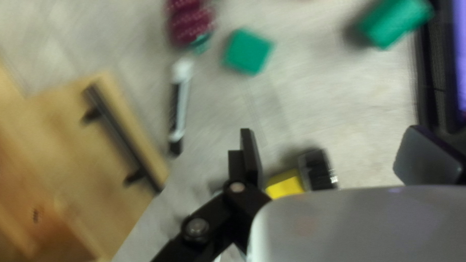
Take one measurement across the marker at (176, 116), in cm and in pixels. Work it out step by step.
Actual span: about 12.1 cm
Edges: (173, 154), (183, 58)
Apparent span = sqrt((183 - 173)^2 + (154 - 58)^2) = 97 px
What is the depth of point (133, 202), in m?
0.281
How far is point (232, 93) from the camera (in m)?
0.310
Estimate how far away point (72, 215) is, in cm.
21.7
